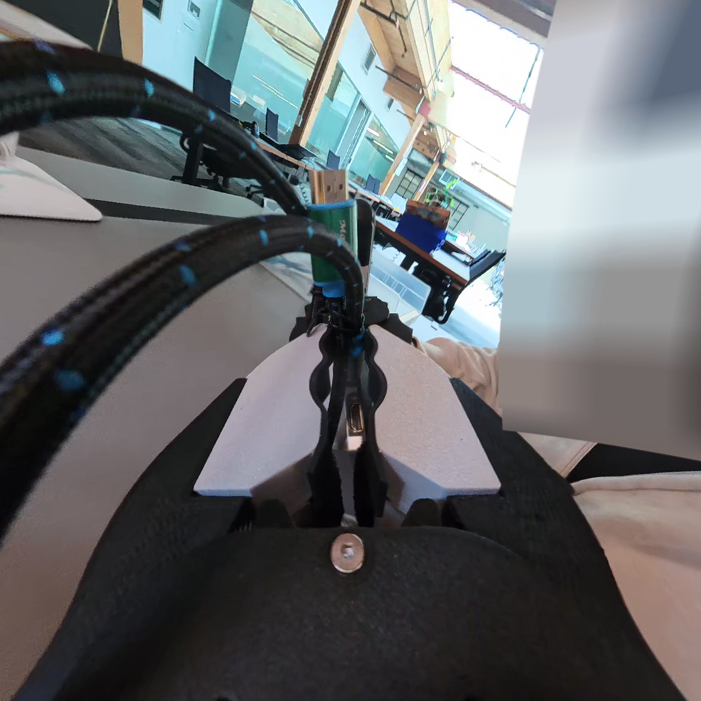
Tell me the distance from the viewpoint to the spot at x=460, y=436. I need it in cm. 7.5
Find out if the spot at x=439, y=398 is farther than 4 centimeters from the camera yes
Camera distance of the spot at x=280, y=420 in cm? 8.0
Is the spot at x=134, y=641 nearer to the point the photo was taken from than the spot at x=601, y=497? yes
